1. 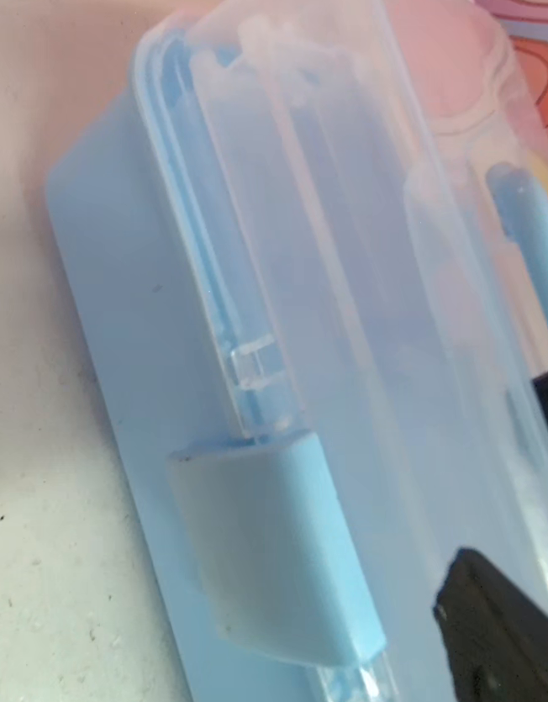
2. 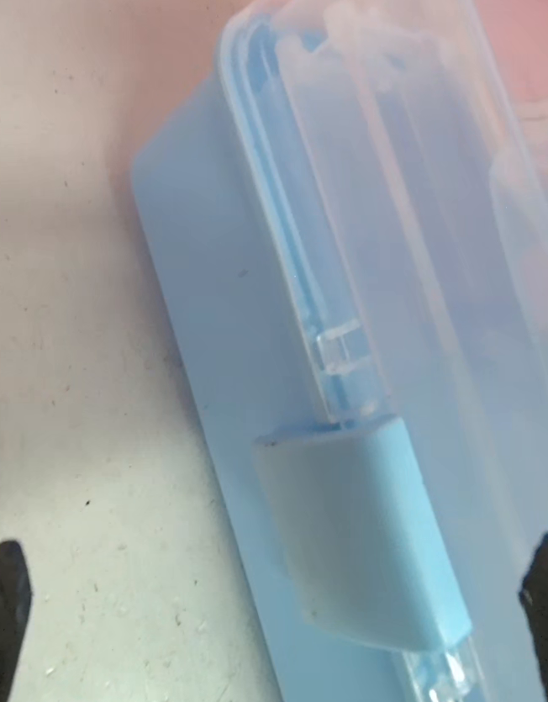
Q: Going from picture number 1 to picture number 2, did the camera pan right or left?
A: left
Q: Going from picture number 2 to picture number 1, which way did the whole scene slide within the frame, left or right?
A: left
